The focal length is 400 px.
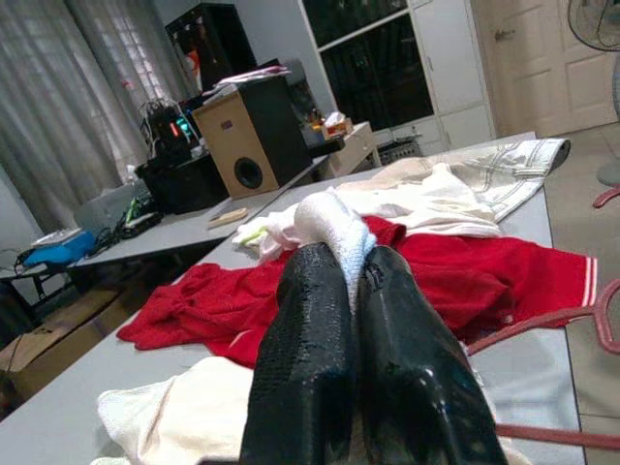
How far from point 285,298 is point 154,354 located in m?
0.594

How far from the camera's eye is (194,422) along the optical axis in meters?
0.365

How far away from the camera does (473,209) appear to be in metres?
0.535

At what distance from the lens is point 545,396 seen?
300 mm

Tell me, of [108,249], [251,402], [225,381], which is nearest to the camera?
[251,402]

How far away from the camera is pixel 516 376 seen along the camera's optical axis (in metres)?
0.325

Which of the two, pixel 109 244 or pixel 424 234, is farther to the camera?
pixel 109 244

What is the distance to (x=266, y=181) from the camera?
128.6 centimetres

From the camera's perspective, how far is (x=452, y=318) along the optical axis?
0.351 metres

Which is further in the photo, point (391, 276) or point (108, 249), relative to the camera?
point (108, 249)

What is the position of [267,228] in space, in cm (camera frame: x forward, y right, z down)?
(68.2, -7.8, -0.9)

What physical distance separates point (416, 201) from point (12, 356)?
4.449 feet

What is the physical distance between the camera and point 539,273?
1.337 feet

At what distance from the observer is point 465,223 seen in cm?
49.4

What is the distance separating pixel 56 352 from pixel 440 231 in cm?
124.5

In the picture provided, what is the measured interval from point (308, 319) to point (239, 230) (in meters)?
0.891

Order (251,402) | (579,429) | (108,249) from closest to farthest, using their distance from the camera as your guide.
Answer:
(251,402) → (579,429) → (108,249)

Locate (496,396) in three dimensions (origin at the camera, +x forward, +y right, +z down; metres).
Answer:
(0.314, 0.148, 0.132)

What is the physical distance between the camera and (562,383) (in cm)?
30.6

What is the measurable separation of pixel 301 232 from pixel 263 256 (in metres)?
0.601

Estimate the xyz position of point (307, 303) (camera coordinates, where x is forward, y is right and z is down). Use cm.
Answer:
(6.7, -0.1, 1.2)

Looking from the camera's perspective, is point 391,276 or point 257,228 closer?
point 391,276

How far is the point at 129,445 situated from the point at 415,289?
1.329ft
